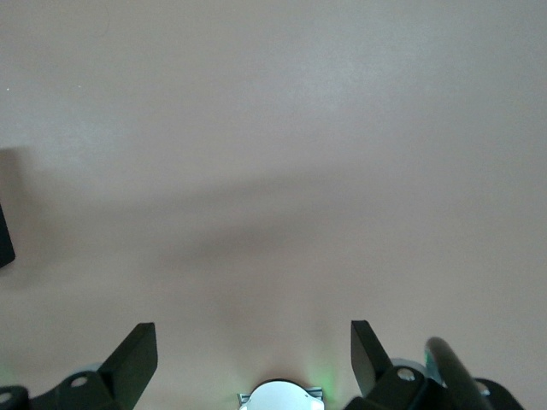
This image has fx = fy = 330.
[request] In three-dimensional space, how far apart are point [126, 232] and point [201, 386] in cm? A rough figure will do. Spell it out.
[reply] thirty-nine centimetres
[request] How far is point [193, 270] from where the picture was taken in cm? A rough figure will do. Spell it out.
[reply] sixty-seven centimetres
[request] camera to point [453, 238] distance pls
(in cm) A rough figure will do. Spell it out.
[reply] sixty-one centimetres
[request] Guess how far point [202, 97] is from the lens. (in cm) A rough figure will do. Spell it out.
[reply] fifty-eight centimetres
[request] Which is further off, point [408, 378] or point [126, 232]?
[reply] point [126, 232]
[request] Tell me which of point [201, 386] and point [34, 66] is more distant from the lens.
[reply] point [201, 386]
